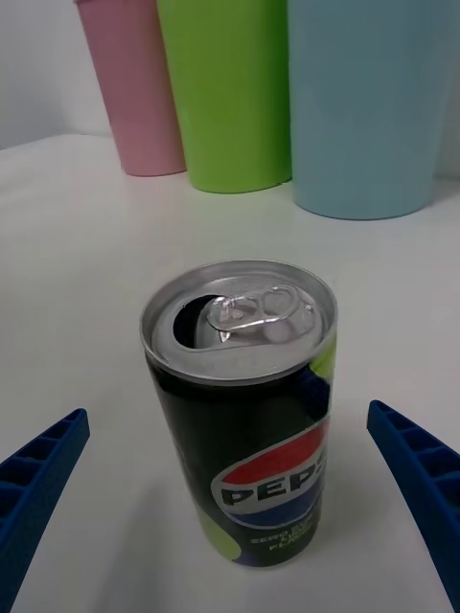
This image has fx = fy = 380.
object width the can near (243,422) (centimeters) ... 4.6
the can near (243,422) depth estimate (centimeters) ... 8.7
